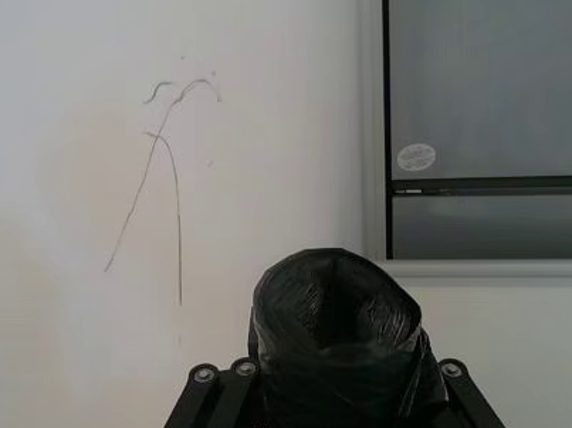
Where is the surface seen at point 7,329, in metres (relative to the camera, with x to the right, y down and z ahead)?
(-0.117, 0.049, 0.235)

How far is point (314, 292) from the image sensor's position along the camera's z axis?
143 millimetres

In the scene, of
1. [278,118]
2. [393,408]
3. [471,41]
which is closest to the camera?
[393,408]

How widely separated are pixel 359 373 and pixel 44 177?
0.598 ft

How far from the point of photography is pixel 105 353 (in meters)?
0.297

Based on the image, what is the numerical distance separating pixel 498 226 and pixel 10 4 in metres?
1.050

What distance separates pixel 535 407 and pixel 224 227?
0.616 meters

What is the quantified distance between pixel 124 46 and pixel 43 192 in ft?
0.308

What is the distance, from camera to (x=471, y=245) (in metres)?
1.138

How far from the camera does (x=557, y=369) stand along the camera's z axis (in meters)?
0.786

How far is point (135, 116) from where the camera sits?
1.011 ft

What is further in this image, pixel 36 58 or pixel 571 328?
pixel 571 328

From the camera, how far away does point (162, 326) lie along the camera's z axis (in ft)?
1.133

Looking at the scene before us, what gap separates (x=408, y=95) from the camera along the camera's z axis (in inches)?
43.09

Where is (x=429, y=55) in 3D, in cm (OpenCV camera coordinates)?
(27.2, -29.7, 107.4)

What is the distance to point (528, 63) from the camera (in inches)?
41.23

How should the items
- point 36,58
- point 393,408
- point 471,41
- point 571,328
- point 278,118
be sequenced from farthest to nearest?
1. point 471,41
2. point 571,328
3. point 278,118
4. point 36,58
5. point 393,408

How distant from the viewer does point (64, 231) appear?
0.260 meters

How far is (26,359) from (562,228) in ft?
3.567

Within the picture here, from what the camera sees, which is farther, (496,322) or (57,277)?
(496,322)

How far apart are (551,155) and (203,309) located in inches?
35.69

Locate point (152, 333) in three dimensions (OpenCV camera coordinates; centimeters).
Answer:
(-8.0, 7.3, 33.6)

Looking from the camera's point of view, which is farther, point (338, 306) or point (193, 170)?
point (193, 170)
